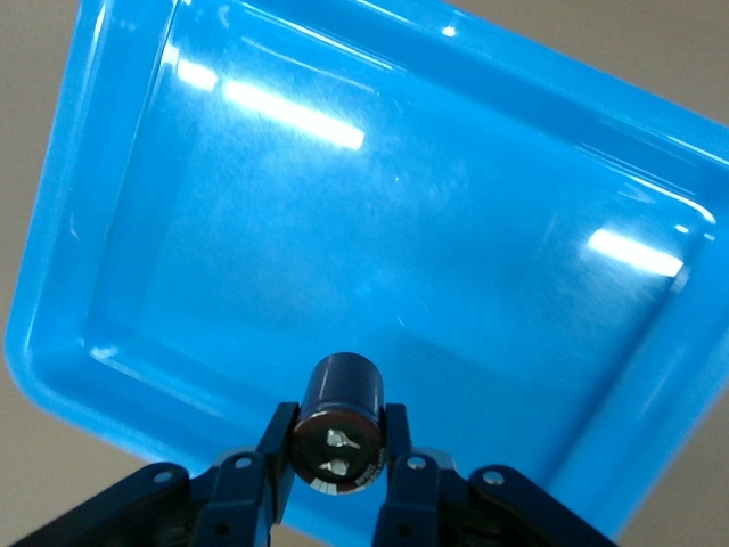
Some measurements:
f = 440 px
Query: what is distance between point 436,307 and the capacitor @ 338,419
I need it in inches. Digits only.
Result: 4.5
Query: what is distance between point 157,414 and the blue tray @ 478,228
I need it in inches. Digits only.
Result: 8.1
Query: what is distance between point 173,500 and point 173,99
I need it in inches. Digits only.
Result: 7.8
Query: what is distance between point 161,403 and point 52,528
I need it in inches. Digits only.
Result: 6.9
